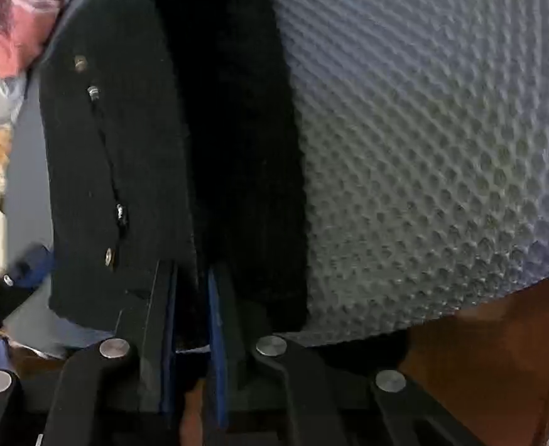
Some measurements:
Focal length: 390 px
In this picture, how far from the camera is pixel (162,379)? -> From the viewpoint of this photo, pixel (162,379) is 7.5 centimetres away.
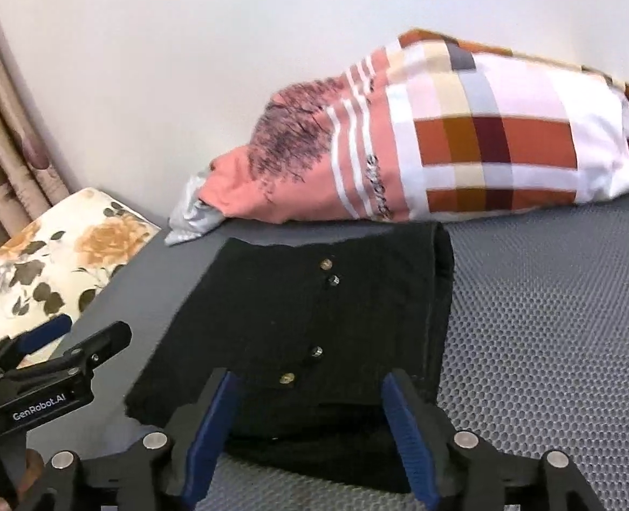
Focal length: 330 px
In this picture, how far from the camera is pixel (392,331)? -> From the viewpoint of this photo, pixel (392,331) is 19.0 centimetres away.
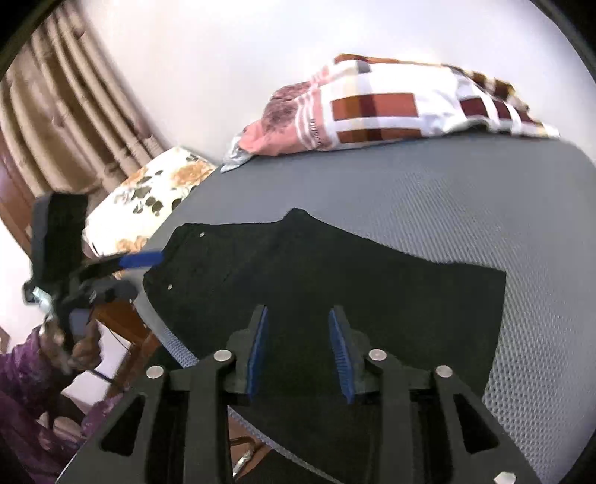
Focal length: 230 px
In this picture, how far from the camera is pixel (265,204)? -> From the viewpoint of this photo, pixel (265,204) is 44.4 centimetres away.
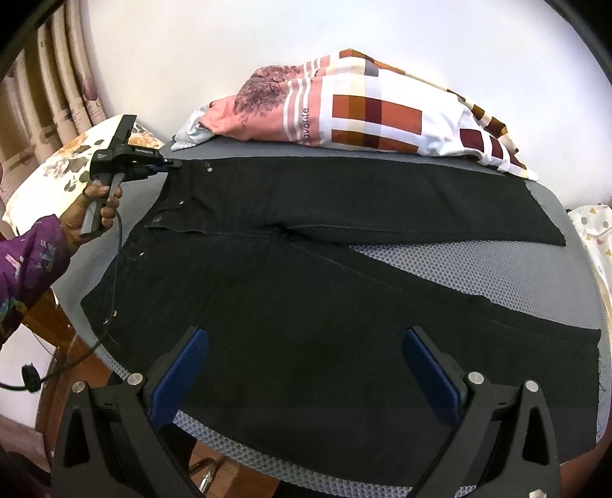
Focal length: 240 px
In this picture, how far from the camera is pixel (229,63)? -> From the viewpoint of this photo, pixel (229,63) is 47.1 centimetres away.
